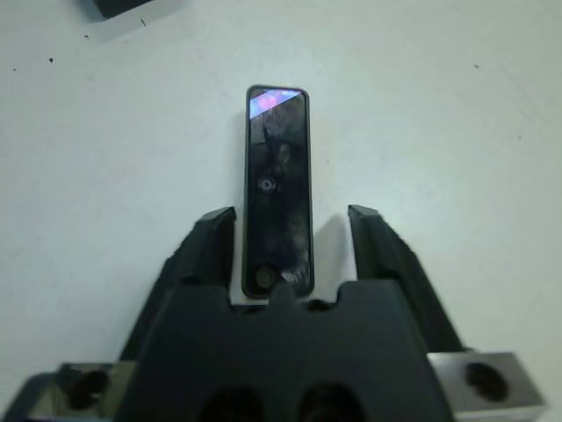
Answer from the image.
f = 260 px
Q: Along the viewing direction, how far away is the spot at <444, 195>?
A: approx. 0.128 metres
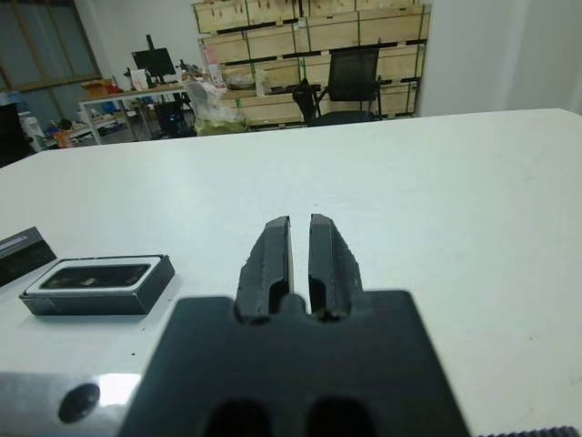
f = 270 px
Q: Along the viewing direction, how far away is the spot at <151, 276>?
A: approx. 0.214 metres
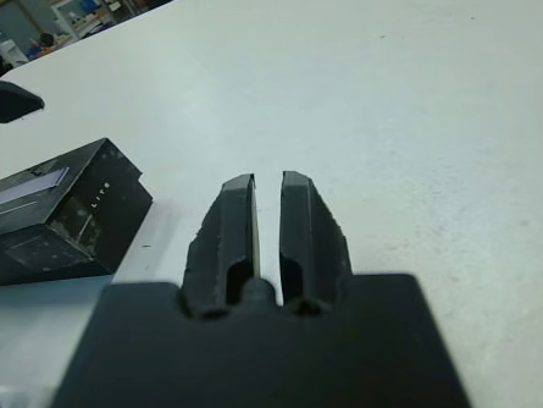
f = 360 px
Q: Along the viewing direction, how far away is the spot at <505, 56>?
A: approx. 0.164 metres
